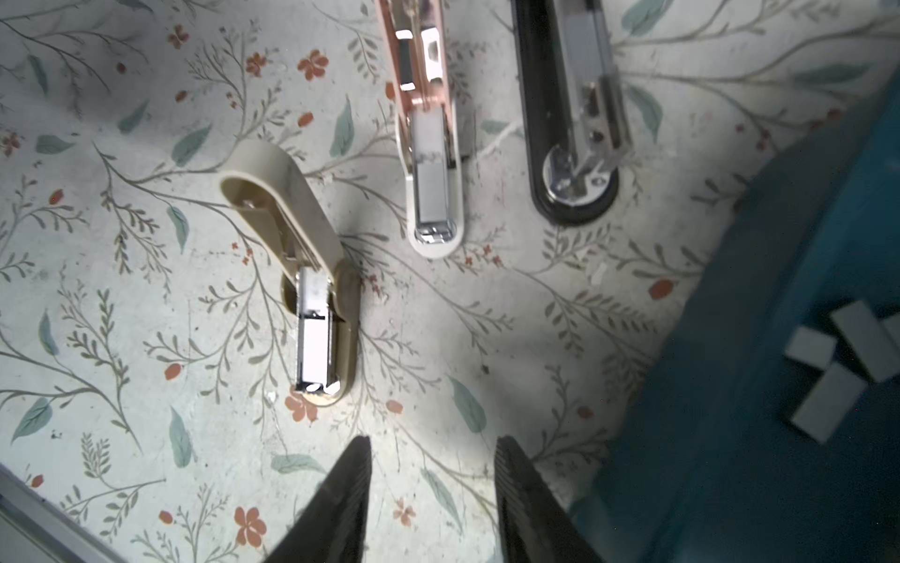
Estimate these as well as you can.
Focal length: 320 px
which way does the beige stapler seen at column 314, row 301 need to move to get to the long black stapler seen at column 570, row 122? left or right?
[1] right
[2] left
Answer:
[1]
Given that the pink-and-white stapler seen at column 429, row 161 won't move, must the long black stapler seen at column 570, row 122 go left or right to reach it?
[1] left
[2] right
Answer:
[1]
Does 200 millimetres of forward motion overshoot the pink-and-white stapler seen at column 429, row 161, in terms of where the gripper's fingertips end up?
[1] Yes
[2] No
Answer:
[1]
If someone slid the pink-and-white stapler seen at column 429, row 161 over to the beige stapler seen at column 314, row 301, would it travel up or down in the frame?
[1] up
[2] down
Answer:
[2]
